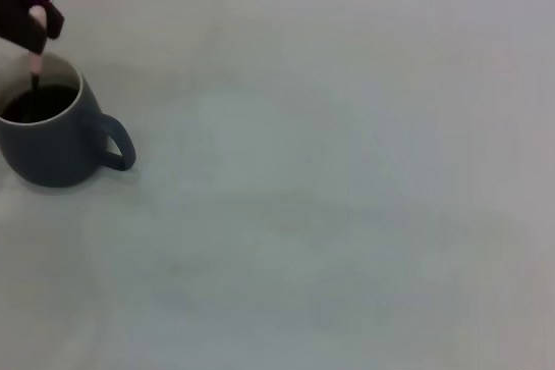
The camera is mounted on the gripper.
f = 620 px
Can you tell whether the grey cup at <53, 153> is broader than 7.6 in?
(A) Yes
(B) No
B
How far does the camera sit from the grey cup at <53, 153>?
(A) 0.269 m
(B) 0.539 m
B
